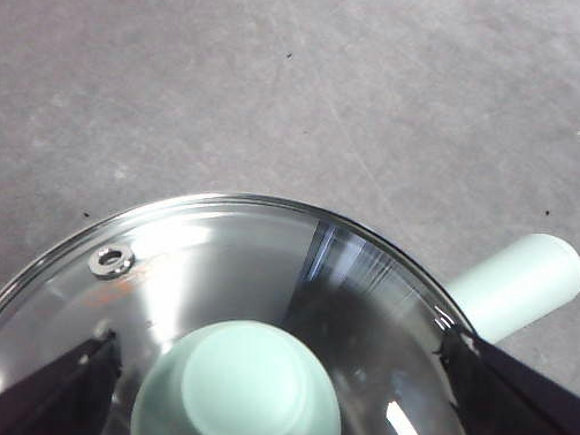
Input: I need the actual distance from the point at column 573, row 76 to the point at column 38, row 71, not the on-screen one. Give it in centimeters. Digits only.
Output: 46.1
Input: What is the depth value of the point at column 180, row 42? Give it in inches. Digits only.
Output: 17.5
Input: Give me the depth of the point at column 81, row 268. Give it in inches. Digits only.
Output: 6.2
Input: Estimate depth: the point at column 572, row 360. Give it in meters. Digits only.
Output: 0.324
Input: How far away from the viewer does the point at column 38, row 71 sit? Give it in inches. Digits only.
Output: 15.9
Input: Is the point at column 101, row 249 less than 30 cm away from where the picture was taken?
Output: yes
